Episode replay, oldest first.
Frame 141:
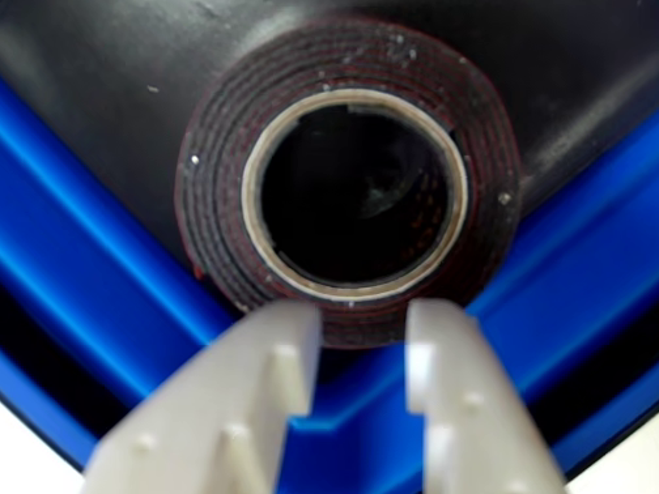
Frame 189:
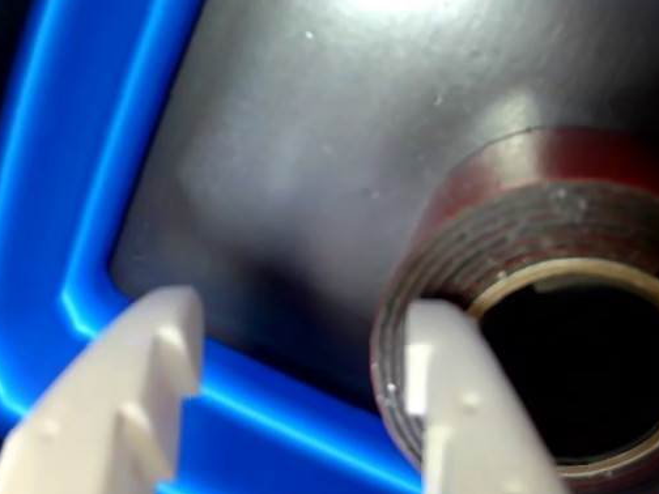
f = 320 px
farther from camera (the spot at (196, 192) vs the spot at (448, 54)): the spot at (196, 192)
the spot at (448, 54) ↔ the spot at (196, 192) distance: 4 inches
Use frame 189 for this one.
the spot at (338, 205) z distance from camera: 5 inches
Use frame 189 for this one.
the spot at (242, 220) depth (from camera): 6 inches
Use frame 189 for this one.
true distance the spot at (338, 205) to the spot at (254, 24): 3 inches
